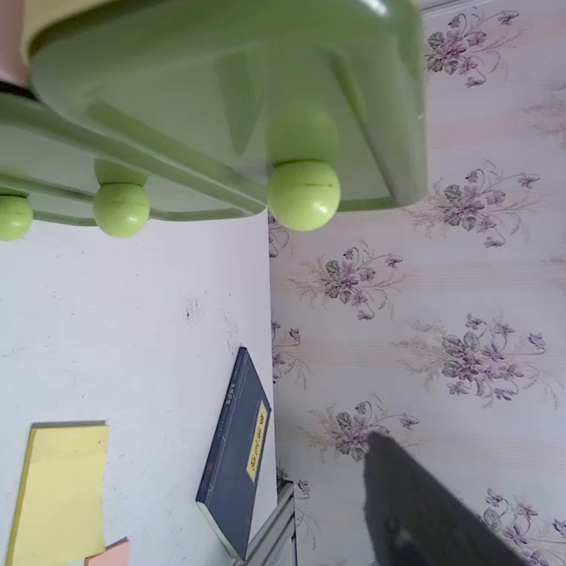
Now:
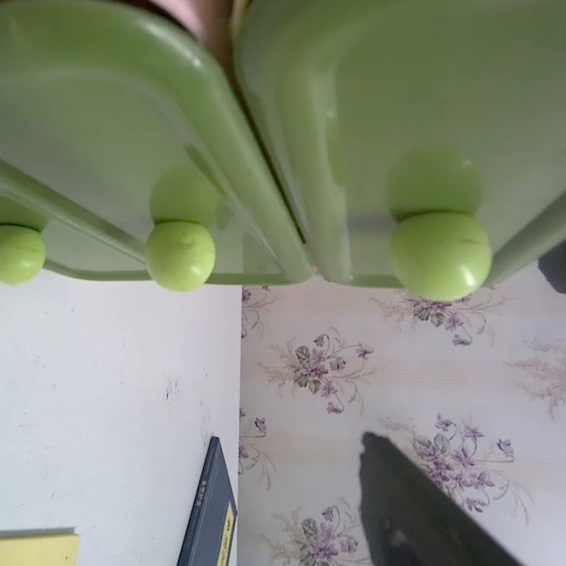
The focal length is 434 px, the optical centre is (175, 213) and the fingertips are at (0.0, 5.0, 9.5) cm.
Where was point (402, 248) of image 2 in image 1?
[271, 192]
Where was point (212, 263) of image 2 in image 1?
[145, 212]
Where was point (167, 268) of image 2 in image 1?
[108, 220]
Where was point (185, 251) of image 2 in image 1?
[119, 206]
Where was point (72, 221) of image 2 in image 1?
[35, 192]
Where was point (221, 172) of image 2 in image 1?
[110, 155]
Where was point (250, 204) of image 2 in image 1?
[155, 170]
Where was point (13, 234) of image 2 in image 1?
[2, 202]
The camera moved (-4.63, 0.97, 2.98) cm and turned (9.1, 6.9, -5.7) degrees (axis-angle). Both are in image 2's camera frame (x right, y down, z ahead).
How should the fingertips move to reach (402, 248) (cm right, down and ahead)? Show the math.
In image 1: (271, 192)
Lens distortion: small
Corrected for the turn = (271, 192) rotated by (-9.1, -6.9, 5.7) degrees = (216, 268)
Parallax in x = 216 - 402 = -186 px
Pixels from centre = 216 - 175 = 41 px
Depth = (focal length × move right - pixels from centre × move ahead) / parallax = (434 × (-4.63) - 41 × 2.98) / (-186) = (-2009.42 - 122.18) / (-186) = -2131.6 / (-186) = 11.5 cm
Right of the camera = (x - centre x) × depth / focal length = (402 - 175) × 11.5 / 434 = 6.0 cm
Down from the camera = (y - centre y) × depth / focal length = (248 - 213) × 11.5 / 434 = 0.9 cm
Offset = (right, down, depth) - fingertips = (6.0, 0.9, 11.5) - (0.0, 5.0, 9.5) = (6.0, -4.1, 2.0) cm
If I closed now, would that point be between the fingertips? no
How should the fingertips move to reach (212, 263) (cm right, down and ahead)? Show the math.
In image 1: (145, 212)
Lens distortion: small
Corrected for the turn = (145, 212) rotated by (-9.1, -6.9, 5.7) degrees = (88, 276)
Parallax in x = 88 - 212 = -124 px
Pixels from centre = 88 - 175 = -87 px
Depth = (focal length × move right - pixels from centre × move ahead) / parallax = (434 × (-4.63) - (-87) × 2.98) / (-124) = (-2009.42 - (-259.26)) / (-124) = -1750.16 / (-124) = 14.1 cm
Right of the camera = (x - centre x) × depth / focal length = (212 - 175) × 14.1 / 434 = 1.2 cm
Down from the camera = (y - centre y) × depth / focal length = (263 - 213) × 14.1 / 434 = 1.6 cm
Offset = (right, down, depth) - fingertips = (1.2, 1.6, 14.1) - (0.0, 5.0, 9.5) = (1.2, -3.4, 4.6) cm
If I closed now, would that point be between the fingertips? no
